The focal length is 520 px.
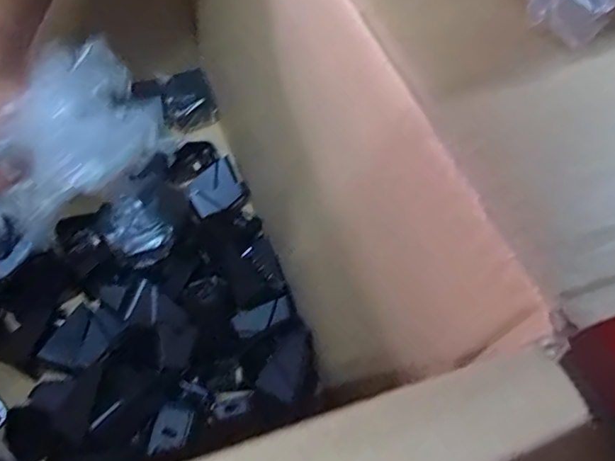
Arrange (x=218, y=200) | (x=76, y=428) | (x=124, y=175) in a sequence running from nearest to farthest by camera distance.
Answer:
(x=76, y=428) → (x=124, y=175) → (x=218, y=200)

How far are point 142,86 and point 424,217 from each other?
53.8 centimetres

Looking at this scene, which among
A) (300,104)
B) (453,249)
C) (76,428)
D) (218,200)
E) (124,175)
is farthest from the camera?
(218,200)

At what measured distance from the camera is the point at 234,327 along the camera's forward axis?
1.692ft

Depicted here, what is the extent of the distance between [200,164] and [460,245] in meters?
0.488

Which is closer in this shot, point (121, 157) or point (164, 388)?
point (164, 388)

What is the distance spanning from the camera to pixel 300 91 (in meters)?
0.302

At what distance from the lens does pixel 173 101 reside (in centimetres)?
63.1

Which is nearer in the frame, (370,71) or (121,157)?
(370,71)

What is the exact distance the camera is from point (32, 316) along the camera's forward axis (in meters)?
0.539

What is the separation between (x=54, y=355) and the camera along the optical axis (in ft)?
1.582

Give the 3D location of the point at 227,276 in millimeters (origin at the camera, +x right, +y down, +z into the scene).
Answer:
(-84, 47, 545)

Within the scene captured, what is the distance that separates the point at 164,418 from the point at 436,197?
1.175 ft

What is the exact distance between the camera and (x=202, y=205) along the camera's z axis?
56.0cm

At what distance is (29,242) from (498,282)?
1.557 feet

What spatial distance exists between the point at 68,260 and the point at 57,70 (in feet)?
0.680

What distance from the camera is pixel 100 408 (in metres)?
0.434

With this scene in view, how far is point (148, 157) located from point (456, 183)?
0.436 meters

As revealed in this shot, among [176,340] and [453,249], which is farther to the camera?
[176,340]

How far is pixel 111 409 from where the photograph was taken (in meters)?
0.434

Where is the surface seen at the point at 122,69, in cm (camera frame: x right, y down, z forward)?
(-20.0, -17.4, 54.1)

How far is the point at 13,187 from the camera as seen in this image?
51.0 cm

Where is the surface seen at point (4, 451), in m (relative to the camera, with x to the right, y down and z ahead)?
(-0.274, 0.199, 0.471)
